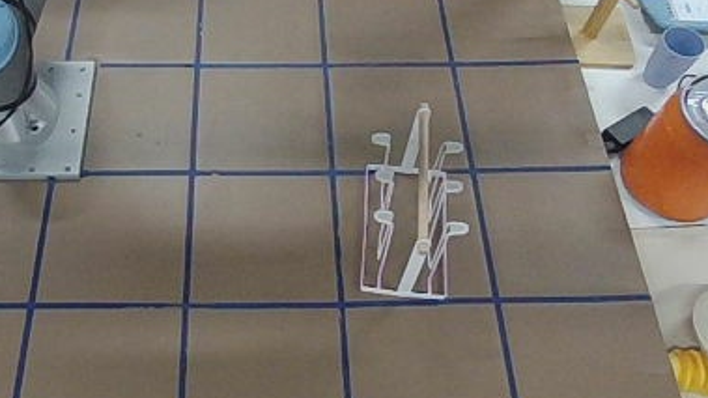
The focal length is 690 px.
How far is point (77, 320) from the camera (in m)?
1.05
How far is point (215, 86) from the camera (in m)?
1.27
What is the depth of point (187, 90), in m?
1.27
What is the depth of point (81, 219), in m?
1.14
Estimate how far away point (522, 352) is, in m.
1.02
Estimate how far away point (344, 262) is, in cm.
109.4
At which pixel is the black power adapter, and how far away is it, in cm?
(615, 137), 125.6 cm
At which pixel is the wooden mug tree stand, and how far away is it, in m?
(606, 38), 1.406 m
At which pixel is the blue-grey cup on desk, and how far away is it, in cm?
(679, 49), 130.1 cm
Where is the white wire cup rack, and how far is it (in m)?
(406, 236), 1.118 m
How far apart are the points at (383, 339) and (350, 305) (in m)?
0.07
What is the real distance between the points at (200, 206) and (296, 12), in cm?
47.1
